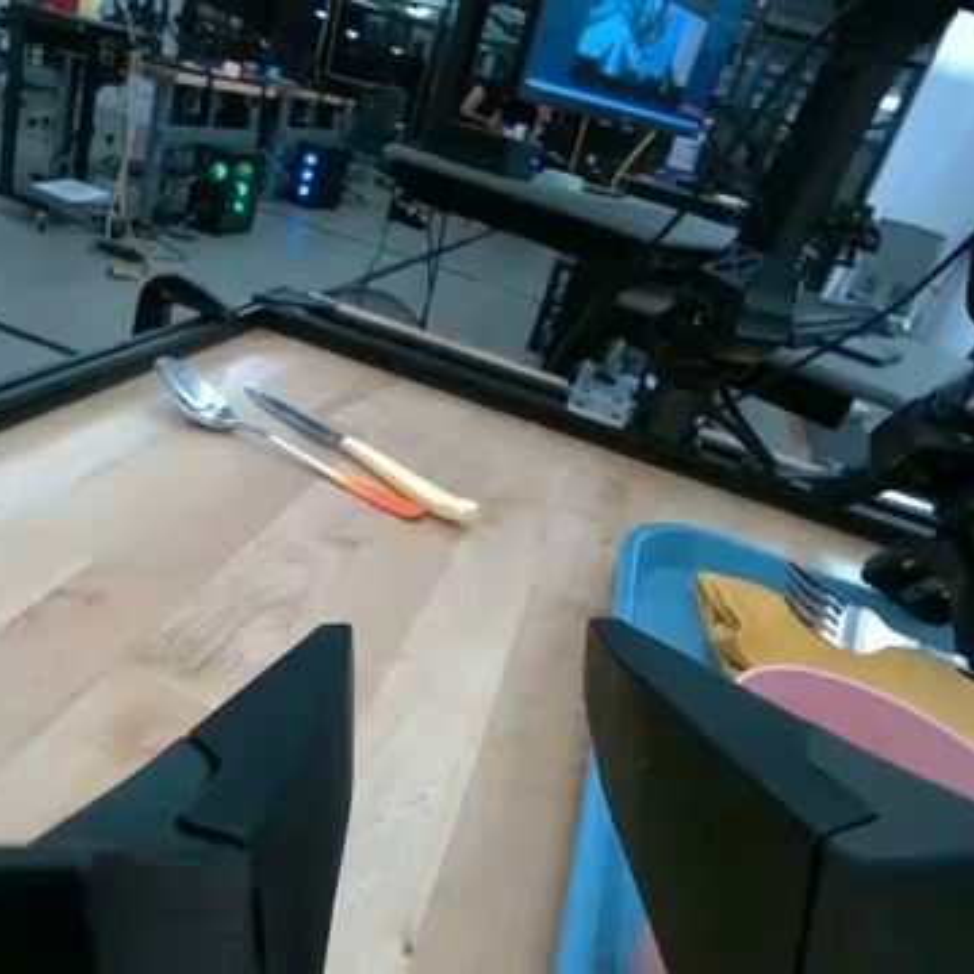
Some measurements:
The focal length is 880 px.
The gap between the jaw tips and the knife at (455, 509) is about 42.4 centimeters.
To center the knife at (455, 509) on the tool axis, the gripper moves 3.4 centimeters right and 13.4 centimeters down.
